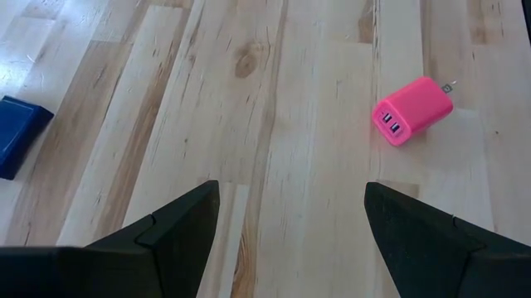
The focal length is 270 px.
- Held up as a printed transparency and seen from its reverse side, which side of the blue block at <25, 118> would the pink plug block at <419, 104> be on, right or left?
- left
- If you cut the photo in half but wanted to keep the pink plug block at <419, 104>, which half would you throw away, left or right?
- left
